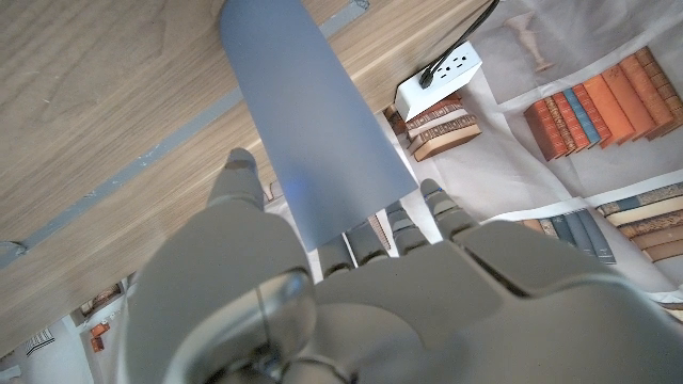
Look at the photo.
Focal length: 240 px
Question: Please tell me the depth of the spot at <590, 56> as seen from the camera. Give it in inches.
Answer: 15.8

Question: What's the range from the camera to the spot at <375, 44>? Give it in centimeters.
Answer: 28.9

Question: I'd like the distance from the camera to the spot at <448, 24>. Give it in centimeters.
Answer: 33.5

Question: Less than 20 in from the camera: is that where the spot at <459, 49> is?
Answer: yes

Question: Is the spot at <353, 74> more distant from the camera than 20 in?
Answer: no

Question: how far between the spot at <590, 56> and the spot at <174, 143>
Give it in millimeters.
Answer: 643

